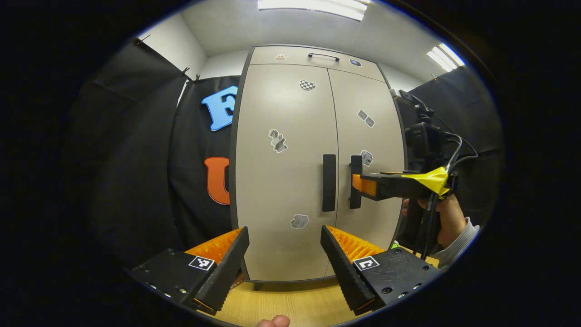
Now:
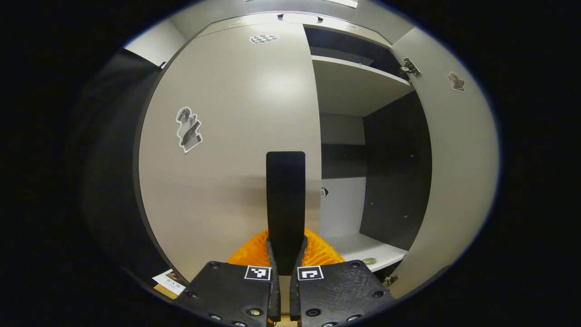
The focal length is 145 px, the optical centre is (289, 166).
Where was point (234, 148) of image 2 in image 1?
[305, 152]
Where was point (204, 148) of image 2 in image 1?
[288, 151]
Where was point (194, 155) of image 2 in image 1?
[283, 154]
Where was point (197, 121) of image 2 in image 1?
[283, 138]
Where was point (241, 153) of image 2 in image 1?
[308, 154]
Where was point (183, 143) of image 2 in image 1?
[276, 148]
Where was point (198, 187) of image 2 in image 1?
[286, 169]
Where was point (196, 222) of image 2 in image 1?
[281, 188]
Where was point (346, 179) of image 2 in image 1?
hidden
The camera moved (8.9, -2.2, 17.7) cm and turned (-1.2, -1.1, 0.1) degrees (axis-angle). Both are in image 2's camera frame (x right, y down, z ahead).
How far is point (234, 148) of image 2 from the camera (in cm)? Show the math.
Same point in image 1: (305, 152)
Lens distortion: small
With the camera's turn undone = (305, 152) rotated by (1.2, 1.1, -0.1) degrees = (308, 149)
Parallax in x = 308 - 234 = 74 px
Pixels from centre = 308 - 289 = 19 px
Depth = (focal length × move right - pixels from centre × move ahead) / parallax = (145 × 8.9 - 19 × 17.7) / 74 = (1290.5 - 336.3) / 74 = 954.2 / 74 = 12.9 cm
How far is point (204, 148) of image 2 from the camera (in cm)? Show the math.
Same point in image 1: (288, 151)
Lens distortion: too large to triangulate
Estimated depth ≈ 12.2 cm
